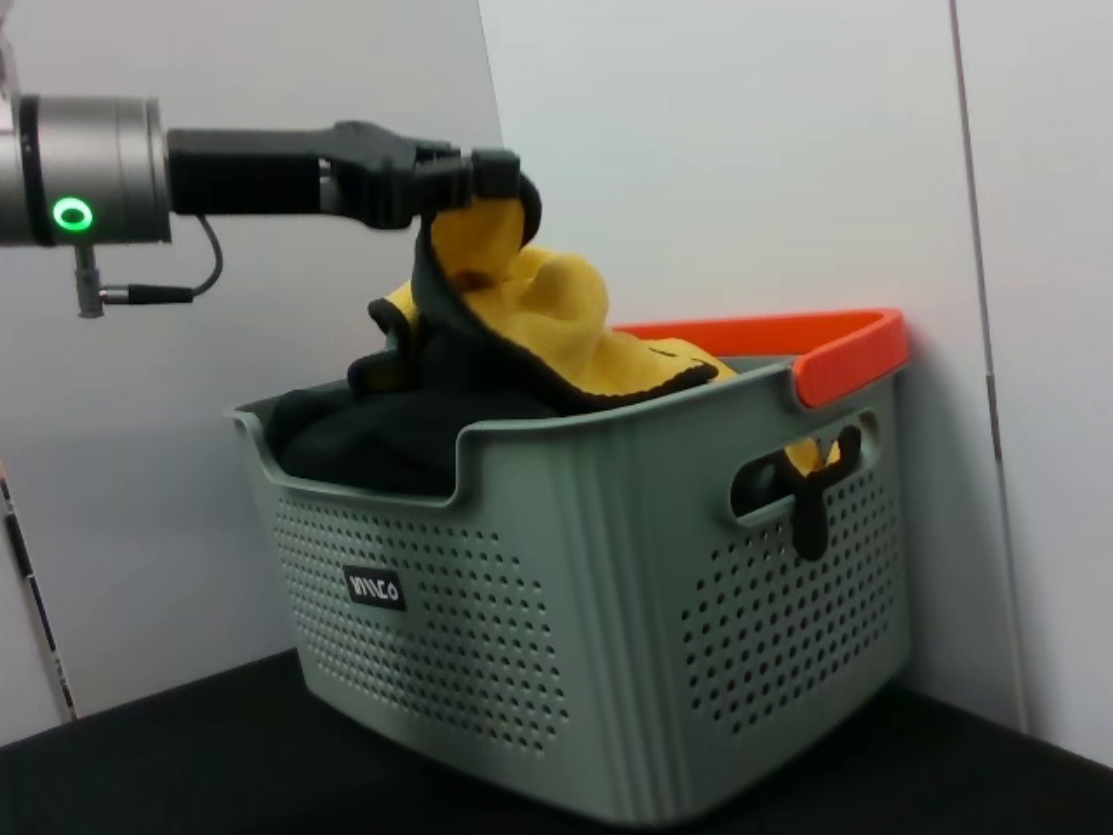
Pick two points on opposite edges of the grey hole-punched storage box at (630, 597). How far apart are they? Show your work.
Real span: about 35.2 cm
Endpoints: (295, 626), (907, 574)
Span in pixels = sqrt((907 - 295)^2 + (626 - 574)^2) = 614 px
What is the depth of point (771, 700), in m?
0.483
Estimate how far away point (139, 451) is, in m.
0.706
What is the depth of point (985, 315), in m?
0.532
